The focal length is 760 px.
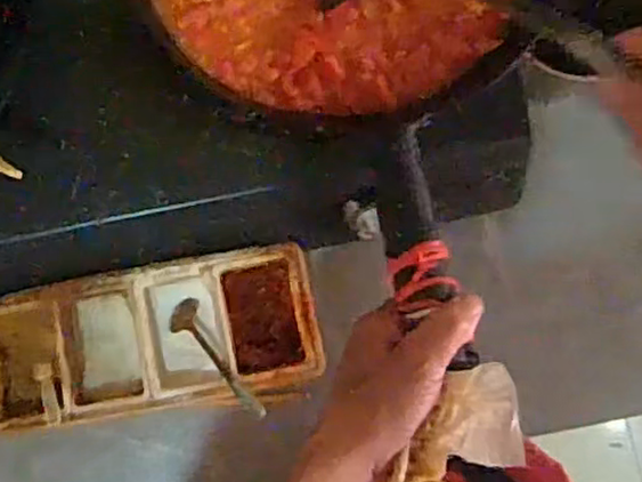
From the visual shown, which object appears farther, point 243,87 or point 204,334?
point 204,334

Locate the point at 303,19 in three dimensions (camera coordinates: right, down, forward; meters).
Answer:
(-0.013, -0.167, 0.571)

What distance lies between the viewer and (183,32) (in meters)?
0.56

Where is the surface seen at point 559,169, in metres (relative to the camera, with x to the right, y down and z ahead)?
(0.230, -0.070, 0.767)

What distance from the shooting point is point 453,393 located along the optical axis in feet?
1.52

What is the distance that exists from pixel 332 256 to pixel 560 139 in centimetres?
24.5

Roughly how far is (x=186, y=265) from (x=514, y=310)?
1.119 feet

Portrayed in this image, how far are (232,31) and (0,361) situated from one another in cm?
37.3

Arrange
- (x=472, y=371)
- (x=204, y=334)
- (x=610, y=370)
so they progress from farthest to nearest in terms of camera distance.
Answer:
(x=610, y=370)
(x=204, y=334)
(x=472, y=371)

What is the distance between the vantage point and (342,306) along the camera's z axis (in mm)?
754

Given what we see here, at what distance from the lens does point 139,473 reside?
2.389 feet

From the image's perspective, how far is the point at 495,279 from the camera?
2.607ft

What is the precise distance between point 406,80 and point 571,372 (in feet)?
1.24

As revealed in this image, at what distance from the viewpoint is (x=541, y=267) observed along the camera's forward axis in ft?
2.59

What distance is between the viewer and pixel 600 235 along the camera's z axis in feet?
2.52

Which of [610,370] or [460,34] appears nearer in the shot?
[460,34]

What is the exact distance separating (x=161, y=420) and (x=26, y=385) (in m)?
0.13

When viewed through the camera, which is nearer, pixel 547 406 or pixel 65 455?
pixel 65 455

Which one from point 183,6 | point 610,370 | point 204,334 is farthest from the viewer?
point 610,370

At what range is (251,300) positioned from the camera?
714 mm

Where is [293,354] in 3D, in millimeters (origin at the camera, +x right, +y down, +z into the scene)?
(-27, 108, 726)

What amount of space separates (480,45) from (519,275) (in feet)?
0.94

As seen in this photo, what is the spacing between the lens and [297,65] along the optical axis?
0.57 m
